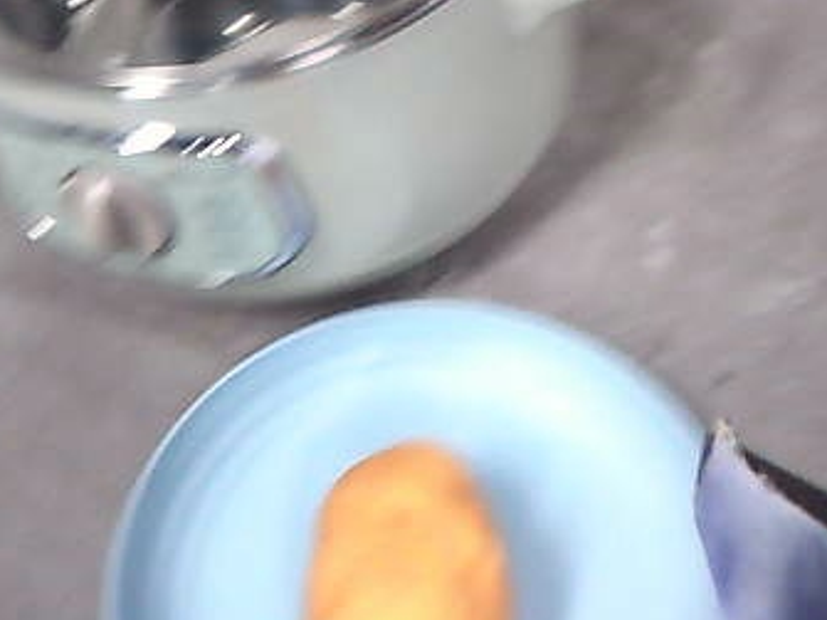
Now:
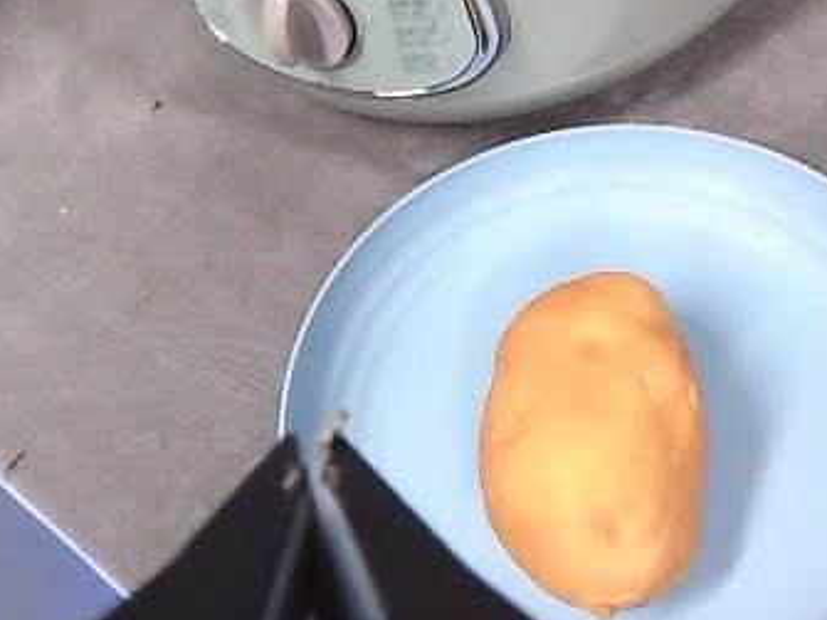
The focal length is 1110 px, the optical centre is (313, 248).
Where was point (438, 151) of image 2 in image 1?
[254, 330]
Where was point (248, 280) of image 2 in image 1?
[72, 466]
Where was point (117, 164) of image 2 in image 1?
out of view
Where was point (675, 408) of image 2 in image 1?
[479, 571]
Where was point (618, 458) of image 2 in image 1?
out of view
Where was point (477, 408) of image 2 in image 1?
[300, 582]
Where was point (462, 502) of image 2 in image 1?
out of view
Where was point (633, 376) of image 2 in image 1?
[438, 541]
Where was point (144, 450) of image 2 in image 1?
out of view
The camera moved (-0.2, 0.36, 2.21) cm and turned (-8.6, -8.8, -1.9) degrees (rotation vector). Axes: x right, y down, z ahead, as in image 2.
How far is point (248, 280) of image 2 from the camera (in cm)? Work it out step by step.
In image 1: (72, 466)
Lens distortion: small
With the camera's turn undone = (72, 466) rotated by (8.6, 8.8, 1.9) degrees = (245, 289)
Shift in y = 289 - 280 = 9 px, too small to triangulate
Depth by eye ≈ 41.7 cm
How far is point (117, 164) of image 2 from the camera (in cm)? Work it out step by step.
In image 1: out of view, so can't triangulate
Depth by eye ≈ 46.5 cm
